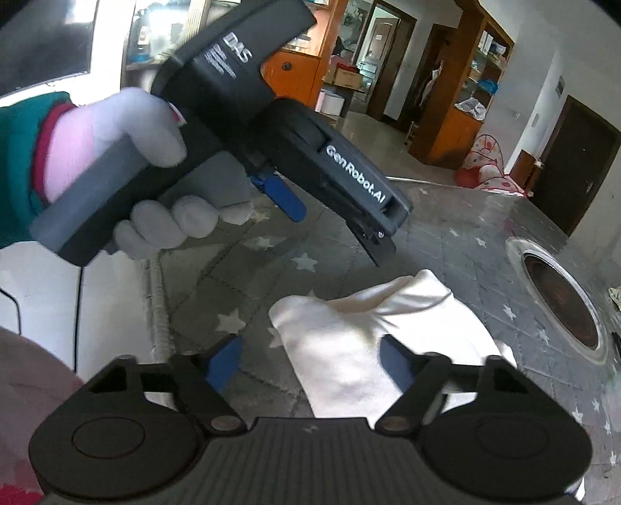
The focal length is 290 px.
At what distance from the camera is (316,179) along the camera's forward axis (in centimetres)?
13.2

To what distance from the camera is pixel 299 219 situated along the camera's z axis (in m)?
0.267

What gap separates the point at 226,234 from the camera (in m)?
0.257

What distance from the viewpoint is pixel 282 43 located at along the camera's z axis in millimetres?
107

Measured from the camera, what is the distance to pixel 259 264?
0.787ft

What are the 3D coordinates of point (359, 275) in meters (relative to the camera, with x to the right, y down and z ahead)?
(0.045, 0.006, 0.263)

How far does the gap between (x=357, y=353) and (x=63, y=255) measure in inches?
7.09

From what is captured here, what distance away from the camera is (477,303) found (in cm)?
28.1

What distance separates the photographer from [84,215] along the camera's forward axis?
0.110 metres

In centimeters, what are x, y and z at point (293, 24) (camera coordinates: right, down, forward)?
(-0.8, -12.0, 10.4)

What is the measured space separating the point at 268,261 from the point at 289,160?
126 millimetres

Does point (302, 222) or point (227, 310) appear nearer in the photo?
point (227, 310)

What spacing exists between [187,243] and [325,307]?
0.134m

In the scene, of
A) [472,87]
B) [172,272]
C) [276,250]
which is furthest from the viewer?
[472,87]

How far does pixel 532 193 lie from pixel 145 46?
4699 millimetres

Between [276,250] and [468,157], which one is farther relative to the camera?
[468,157]

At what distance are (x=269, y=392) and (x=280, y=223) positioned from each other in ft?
0.579

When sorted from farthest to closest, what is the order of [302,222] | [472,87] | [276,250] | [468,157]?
[468,157] → [472,87] → [302,222] → [276,250]

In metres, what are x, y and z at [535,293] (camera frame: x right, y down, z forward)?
(0.352, 0.038, 0.347)

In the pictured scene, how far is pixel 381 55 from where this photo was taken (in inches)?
141.19

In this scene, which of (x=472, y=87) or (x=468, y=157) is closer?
(x=472, y=87)

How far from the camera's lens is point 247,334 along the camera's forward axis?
18.8cm

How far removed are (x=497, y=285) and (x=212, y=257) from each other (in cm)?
34.2
